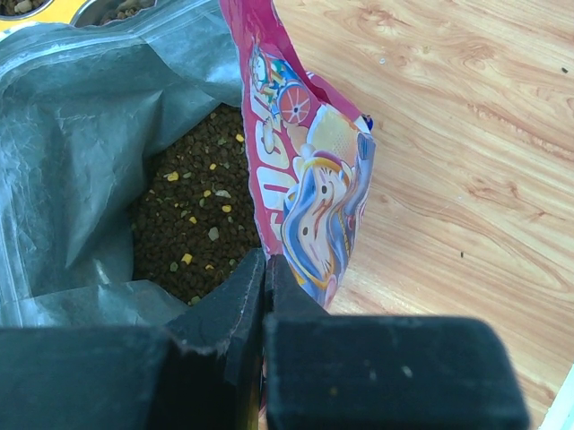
What's the straight distance from the point at [204, 287] over to the point at [120, 22], in centimetres? Format: JSON
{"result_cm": 21.9}
If I drew a straight line from the point at [230, 17] to the point at [558, 367], how long would it be, in centimetres? Format: JSON
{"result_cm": 48.8}
Tell me the distance from the viewpoint to the point at [70, 141]. [centimetres] Format: JSON
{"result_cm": 22.7}
distance from camera to the point at [230, 17], in centimetres? Format: JSON
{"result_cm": 14.4}
quick q: the point at [204, 287] under 57 cm from the cam? Format: JSON
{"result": true}
Tell me how far into the scene the point at [169, 128] sits, measured from the camera. [centimetres] Format: JSON
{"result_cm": 31.0}
